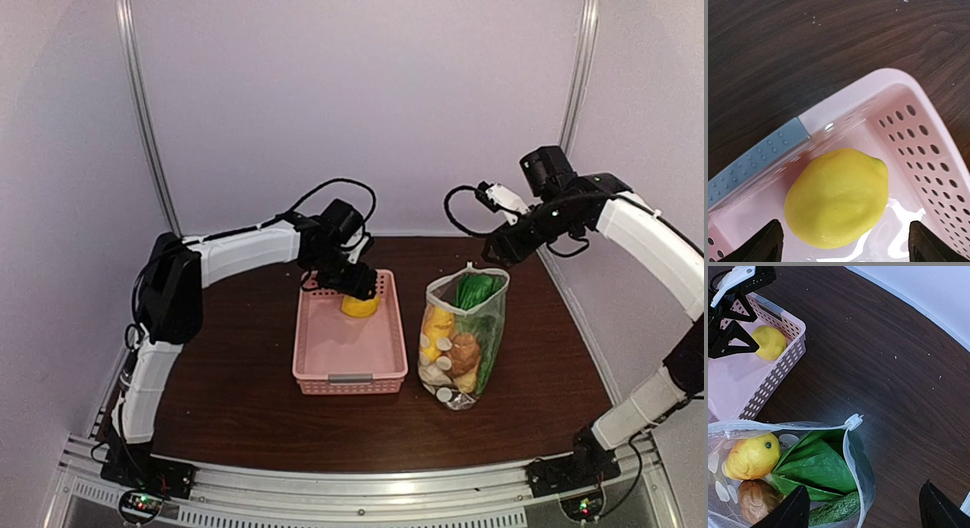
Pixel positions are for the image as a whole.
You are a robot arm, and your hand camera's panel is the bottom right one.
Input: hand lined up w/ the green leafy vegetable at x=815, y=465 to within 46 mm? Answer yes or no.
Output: No
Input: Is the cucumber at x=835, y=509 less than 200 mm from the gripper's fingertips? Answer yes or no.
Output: Yes
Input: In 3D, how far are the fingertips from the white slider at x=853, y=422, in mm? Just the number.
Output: 80
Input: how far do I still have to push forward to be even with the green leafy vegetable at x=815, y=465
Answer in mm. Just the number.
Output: 64
